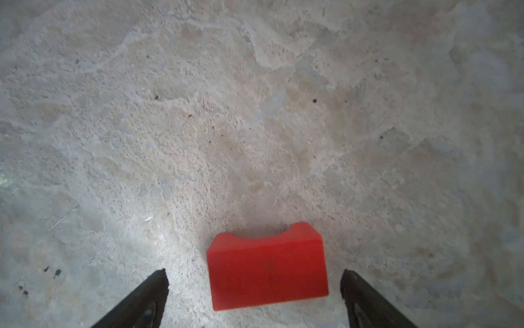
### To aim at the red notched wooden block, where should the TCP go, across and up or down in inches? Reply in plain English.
The offset is 0.4 inches to the right and 0.2 inches up.

